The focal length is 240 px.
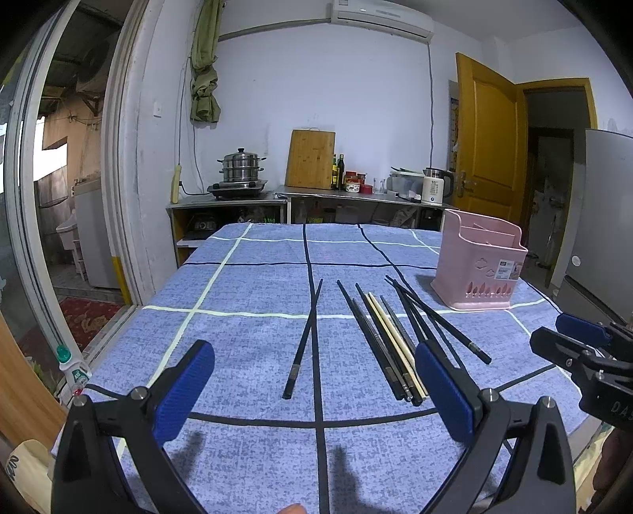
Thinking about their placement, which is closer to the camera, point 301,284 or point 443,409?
point 443,409

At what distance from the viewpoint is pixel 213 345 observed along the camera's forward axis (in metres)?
0.241

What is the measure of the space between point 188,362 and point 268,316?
218 mm

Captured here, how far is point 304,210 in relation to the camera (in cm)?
162.2

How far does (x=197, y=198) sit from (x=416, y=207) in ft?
4.810

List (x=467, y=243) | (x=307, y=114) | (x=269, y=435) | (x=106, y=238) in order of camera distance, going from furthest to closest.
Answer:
(x=307, y=114) > (x=106, y=238) > (x=467, y=243) > (x=269, y=435)

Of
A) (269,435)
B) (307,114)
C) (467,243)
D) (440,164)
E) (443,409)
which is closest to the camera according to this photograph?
(443,409)

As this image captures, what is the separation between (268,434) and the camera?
155mm

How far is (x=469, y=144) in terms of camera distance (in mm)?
1259

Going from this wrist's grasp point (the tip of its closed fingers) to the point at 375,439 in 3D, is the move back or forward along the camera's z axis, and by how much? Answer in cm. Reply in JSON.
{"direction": "forward", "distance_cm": 2.3}

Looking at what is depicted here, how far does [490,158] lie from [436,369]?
1946 mm

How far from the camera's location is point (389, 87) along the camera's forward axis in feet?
4.579

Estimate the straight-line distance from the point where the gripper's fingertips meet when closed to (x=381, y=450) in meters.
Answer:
0.114

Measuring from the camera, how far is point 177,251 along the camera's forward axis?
4.502ft

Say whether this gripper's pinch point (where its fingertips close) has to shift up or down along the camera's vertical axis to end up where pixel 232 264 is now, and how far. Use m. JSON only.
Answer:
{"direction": "up", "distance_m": 0.048}

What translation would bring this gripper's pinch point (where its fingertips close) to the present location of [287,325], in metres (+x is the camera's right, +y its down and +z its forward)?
(-0.030, 0.029, 0.156)

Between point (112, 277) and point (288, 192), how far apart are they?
1356 millimetres

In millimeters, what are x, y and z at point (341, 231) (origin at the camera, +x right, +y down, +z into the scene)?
(80, -112, 672)

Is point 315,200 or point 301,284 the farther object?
point 315,200

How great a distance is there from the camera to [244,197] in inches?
51.13

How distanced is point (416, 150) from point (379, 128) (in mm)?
344

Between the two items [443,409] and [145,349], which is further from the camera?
[145,349]

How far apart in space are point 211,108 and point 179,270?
5.181ft

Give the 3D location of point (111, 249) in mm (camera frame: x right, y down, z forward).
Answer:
(-1132, -126, 1017)

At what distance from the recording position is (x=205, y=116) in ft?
4.461

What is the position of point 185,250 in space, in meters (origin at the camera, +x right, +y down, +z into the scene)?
(-0.832, -0.136, 1.438)

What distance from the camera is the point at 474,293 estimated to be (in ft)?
1.045
